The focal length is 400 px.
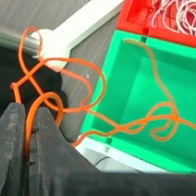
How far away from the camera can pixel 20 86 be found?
1.582 ft

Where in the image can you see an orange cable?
[154,118]

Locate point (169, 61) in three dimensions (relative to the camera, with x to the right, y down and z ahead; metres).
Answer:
(0.080, -0.043, 0.475)

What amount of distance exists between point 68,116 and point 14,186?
461 mm

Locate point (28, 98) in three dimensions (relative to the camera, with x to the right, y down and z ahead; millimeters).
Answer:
(-88, 1, 501)

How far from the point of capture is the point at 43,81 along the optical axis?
1.679 ft

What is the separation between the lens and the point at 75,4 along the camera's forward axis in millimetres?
558

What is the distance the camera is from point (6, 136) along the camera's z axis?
10.7 centimetres

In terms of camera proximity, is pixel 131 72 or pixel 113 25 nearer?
pixel 131 72

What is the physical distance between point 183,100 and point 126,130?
0.245 feet

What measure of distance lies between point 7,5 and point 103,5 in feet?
0.584

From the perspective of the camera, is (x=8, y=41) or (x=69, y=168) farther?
(x=8, y=41)

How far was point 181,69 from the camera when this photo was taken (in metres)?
0.486

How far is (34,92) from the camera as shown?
1.647 ft

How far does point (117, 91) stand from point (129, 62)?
37 millimetres

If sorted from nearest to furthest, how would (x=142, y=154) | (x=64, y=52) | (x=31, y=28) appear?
(x=142, y=154)
(x=64, y=52)
(x=31, y=28)

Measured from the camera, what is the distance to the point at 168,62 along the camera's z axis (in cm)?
47.9

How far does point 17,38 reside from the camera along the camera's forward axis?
1.493ft
